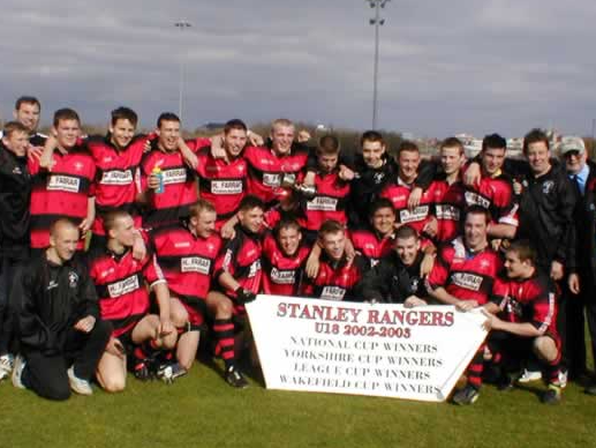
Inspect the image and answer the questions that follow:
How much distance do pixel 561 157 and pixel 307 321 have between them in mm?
2780

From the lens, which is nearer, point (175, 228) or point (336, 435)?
point (336, 435)

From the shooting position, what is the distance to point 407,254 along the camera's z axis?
5599 millimetres

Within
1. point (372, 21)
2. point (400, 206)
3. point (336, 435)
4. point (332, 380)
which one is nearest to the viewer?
point (336, 435)

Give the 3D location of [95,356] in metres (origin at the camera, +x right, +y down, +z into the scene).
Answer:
(-1.44, 0.94, 5.12)

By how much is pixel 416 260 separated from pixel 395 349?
86 cm

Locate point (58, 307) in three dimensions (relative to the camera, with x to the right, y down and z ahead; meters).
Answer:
(-1.67, 0.58, 5.02)

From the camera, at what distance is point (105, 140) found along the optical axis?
6.15m

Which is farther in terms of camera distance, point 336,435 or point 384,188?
point 384,188

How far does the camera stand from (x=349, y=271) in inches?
230

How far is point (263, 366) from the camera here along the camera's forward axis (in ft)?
17.2

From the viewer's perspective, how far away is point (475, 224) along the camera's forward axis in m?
5.40

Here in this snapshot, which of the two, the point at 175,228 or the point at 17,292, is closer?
the point at 17,292

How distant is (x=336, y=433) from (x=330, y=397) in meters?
0.67

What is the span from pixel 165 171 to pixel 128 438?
2.69 metres

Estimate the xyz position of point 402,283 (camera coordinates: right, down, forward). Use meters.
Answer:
(0.82, 0.46, 5.62)

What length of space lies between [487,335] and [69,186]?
137 inches

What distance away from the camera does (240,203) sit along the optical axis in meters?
6.24

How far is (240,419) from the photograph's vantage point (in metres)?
4.65

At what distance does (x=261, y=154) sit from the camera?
6535 mm

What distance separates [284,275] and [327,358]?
1.04 metres

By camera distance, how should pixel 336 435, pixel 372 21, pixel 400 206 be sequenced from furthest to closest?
pixel 372 21 > pixel 400 206 > pixel 336 435

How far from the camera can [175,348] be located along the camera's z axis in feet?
18.5
